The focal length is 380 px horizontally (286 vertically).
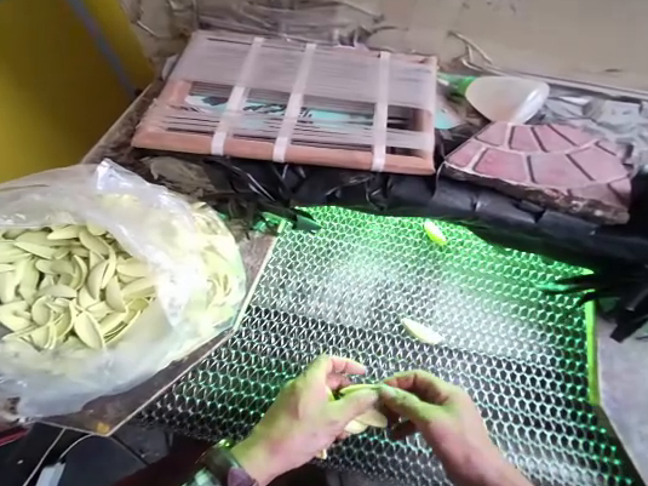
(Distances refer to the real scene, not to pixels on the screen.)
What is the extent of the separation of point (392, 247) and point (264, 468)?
1.166ft

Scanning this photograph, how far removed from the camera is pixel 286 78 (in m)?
0.433

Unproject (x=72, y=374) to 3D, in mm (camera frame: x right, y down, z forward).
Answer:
(-232, 160, 366)

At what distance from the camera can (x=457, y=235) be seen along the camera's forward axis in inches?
22.04

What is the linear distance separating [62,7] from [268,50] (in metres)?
0.935

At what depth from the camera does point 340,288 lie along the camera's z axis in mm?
511

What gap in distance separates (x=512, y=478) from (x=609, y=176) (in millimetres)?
371

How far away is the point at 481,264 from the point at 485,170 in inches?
8.77

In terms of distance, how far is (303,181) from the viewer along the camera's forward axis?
39.3 cm

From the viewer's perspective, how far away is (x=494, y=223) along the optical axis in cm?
39.9

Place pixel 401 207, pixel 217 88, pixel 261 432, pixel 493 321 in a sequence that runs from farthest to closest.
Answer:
pixel 493 321 > pixel 217 88 > pixel 401 207 > pixel 261 432

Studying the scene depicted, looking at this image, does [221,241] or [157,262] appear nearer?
[157,262]

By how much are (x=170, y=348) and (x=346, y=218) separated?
0.315 m

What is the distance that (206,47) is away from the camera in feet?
1.429

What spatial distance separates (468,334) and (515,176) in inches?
10.64

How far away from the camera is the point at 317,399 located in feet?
1.160

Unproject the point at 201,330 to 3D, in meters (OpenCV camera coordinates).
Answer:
(-0.131, 0.124, 0.420)

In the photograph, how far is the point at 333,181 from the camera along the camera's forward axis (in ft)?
1.261

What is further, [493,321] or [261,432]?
[493,321]

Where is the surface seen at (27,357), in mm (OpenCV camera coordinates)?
(-275, 140, 367)

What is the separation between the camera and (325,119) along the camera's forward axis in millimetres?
430

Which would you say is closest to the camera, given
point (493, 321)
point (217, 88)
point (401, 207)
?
point (401, 207)

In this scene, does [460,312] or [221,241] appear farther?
[460,312]
